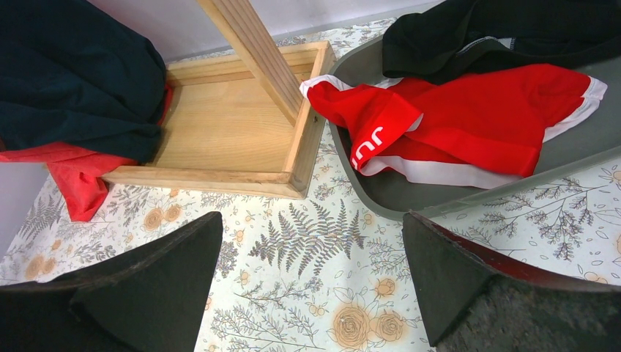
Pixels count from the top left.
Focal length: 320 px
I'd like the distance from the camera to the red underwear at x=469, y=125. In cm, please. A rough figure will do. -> 36 cm
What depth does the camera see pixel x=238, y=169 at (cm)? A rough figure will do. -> 50 cm
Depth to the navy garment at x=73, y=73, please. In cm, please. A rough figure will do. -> 52 cm
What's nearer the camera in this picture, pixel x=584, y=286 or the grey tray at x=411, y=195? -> Pixel x=584, y=286
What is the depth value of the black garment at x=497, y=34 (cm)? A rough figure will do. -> 39 cm
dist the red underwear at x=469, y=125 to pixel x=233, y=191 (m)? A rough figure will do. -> 0.32 m
